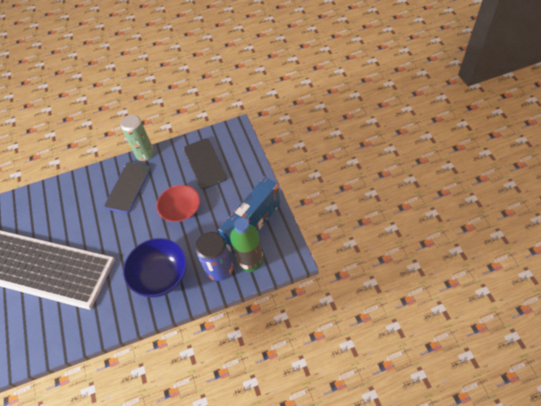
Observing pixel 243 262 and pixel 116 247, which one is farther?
pixel 116 247

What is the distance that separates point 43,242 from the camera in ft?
3.96

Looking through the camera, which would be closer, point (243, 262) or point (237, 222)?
point (237, 222)

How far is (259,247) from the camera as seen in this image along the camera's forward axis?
42.67 inches

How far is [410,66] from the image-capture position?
241.4 centimetres

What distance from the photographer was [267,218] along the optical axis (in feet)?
3.96

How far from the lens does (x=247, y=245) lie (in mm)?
1036

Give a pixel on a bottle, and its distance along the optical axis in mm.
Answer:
(247, 245), 1036 mm

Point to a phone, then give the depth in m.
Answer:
(204, 163), 1.309 m

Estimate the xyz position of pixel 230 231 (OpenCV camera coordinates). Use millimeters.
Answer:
(-90, 64, 1095)

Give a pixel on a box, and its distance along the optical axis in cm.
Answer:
(254,208), 112.3 cm

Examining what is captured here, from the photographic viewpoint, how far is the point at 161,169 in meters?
1.32

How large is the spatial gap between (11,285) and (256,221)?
59.7 cm

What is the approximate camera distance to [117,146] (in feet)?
7.48

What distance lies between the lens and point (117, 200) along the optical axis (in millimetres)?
1265

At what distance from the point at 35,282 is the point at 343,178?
4.306 feet

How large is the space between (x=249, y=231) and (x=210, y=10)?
6.921 ft

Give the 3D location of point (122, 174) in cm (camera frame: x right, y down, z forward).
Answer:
(-39.8, -7.6, 131.0)

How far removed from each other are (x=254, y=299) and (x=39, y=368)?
0.89 m

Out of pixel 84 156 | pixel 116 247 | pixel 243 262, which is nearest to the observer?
pixel 243 262
